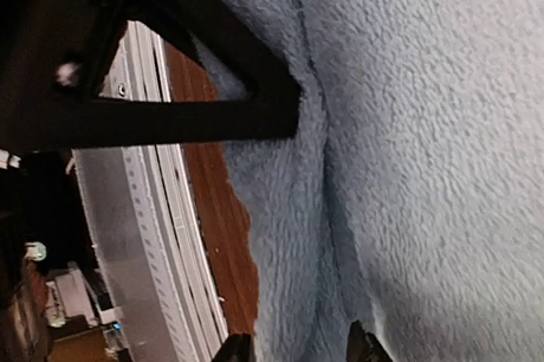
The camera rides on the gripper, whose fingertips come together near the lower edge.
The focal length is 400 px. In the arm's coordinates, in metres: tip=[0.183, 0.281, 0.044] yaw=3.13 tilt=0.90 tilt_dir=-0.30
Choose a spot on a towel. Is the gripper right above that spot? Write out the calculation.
Towel: at (462, 8)
Where the gripper would land: (374, 310)
Error right in the picture: about 0.021 m
Error up in the picture: about 0.083 m
Picture right, in the arm's axes = (cos(yaw), sin(yaw)) = (cos(3.13), sin(3.13)) = (-1.000, 0.012)
Picture up, in the arm's axes = (-sin(yaw), cos(yaw)) = (-0.012, -1.000)
Move = error right * picture right + error up * picture up = 0.021 * (-1.000, 0.012) + 0.083 * (-0.012, -1.000) = (-0.022, -0.083) m
New position = tip + move = (0.183, 0.281) + (-0.022, -0.083) = (0.161, 0.198) m
Distance to move = sqrt((-0.022)^2 + (-0.083)^2) = 0.086 m
Lined up (within 0.02 m)? 0.086 >= 0.02, so no
